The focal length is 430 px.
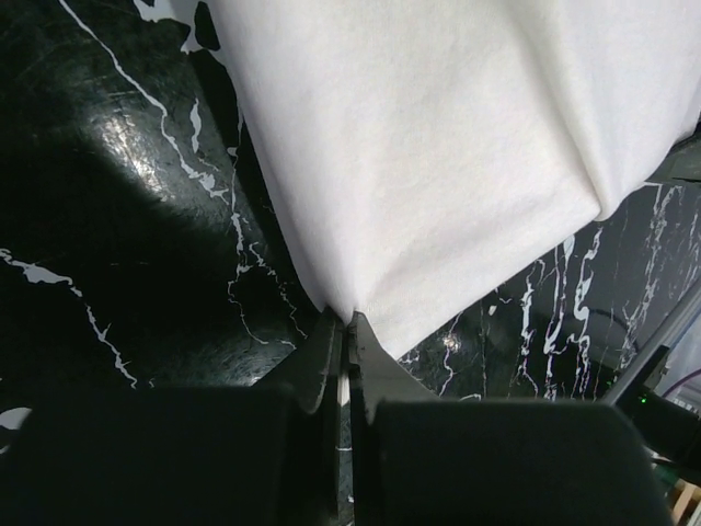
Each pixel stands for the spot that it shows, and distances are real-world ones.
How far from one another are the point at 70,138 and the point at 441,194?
0.114 meters

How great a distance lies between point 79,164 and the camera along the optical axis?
94 millimetres

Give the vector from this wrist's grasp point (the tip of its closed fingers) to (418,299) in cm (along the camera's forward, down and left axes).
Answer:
(1.7, -0.7, -2.8)

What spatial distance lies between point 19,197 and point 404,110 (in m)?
0.105

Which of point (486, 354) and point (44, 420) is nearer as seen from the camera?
point (44, 420)

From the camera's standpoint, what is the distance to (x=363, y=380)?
8.6 centimetres

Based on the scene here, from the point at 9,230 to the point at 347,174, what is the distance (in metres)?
0.084

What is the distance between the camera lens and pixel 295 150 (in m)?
0.114

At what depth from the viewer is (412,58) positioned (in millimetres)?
131

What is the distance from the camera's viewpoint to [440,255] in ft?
0.540

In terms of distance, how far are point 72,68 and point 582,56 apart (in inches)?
6.76

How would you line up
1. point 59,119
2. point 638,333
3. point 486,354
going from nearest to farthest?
point 59,119 < point 486,354 < point 638,333

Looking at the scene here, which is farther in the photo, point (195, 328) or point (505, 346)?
point (505, 346)

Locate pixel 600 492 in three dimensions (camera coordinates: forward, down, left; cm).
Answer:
(2.9, 1.5, -1.7)

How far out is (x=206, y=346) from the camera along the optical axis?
129mm

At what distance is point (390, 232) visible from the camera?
0.487 ft

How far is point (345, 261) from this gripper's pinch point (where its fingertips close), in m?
0.027

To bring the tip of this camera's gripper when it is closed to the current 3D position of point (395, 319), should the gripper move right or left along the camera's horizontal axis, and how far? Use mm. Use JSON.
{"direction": "right", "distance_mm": 19}

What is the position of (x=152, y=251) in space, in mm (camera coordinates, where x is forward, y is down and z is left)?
(110, -4, 52)

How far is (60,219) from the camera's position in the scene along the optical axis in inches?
3.74

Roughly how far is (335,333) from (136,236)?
0.189 feet

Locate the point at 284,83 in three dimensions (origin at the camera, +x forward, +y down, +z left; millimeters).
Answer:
(107, -46, 17)

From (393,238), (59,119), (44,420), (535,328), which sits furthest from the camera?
(535,328)

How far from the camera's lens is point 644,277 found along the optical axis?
15.92 inches

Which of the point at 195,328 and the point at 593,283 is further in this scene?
the point at 593,283

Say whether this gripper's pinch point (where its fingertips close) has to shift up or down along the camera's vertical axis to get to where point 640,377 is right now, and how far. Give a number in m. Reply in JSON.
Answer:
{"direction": "down", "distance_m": 0.117}

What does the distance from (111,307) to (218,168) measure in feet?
0.148
